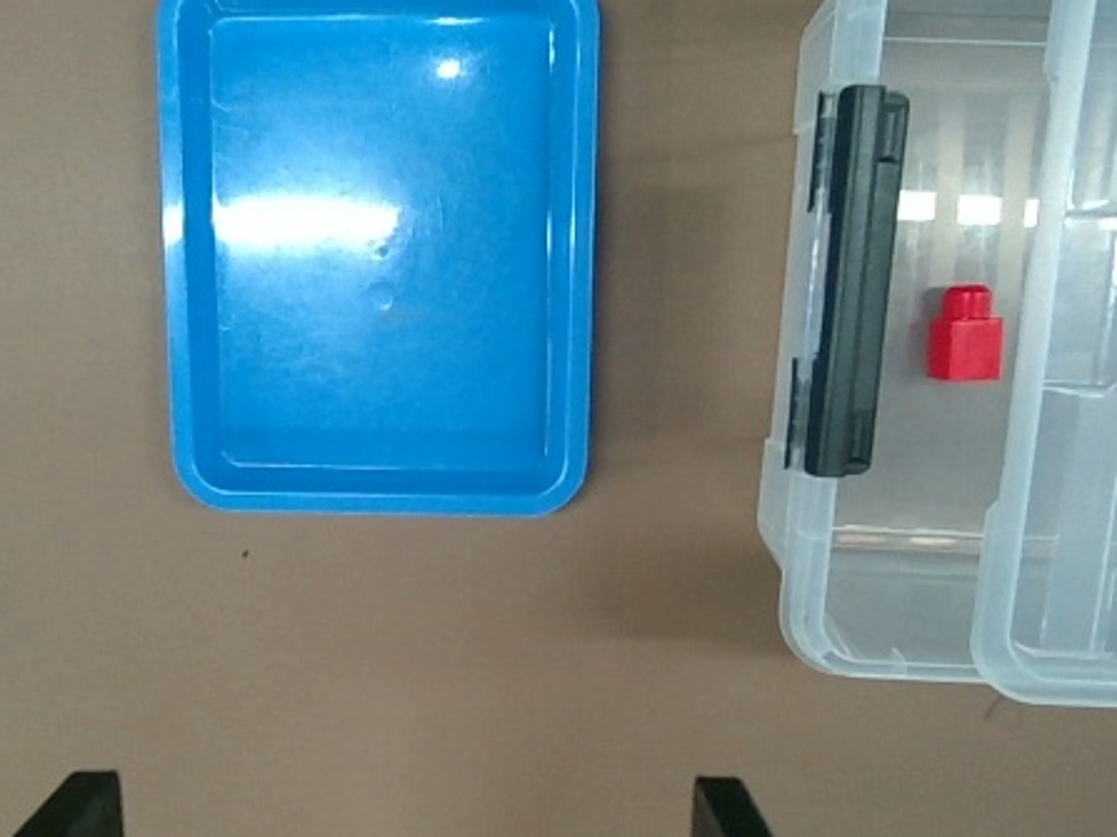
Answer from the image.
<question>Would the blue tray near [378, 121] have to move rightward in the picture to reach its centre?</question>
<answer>yes</answer>
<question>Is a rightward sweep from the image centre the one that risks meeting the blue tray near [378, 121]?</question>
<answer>no</answer>
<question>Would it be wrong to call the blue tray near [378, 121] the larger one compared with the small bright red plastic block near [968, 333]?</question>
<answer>no</answer>
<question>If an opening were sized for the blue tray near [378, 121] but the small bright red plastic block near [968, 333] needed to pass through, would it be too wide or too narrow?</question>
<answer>too wide</answer>
